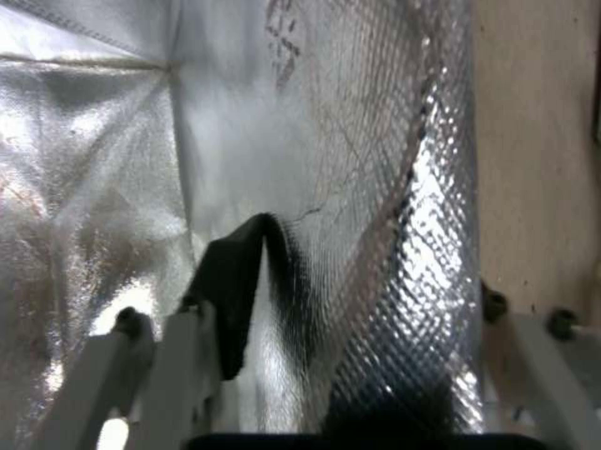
Q: Quick one: depth of point <141, 247> (centimeters)?
A: 25 cm.
Q: What's the depth of point <35, 190> in this frame (centimeters)?
A: 22 cm.
Q: what depth is point <493, 122> at
Report lengths in centimeters.
A: 53 cm.
Q: camera to point <74, 80> distance pls
Report lengths in centimeters.
A: 23 cm.
Q: In the actual world, point <35, 190> is how far from point <23, 319> (centimeters)?
A: 7 cm.
Q: In the actual world, point <74, 80> is how far from point <493, 122> (centimeters)?
A: 60 cm.
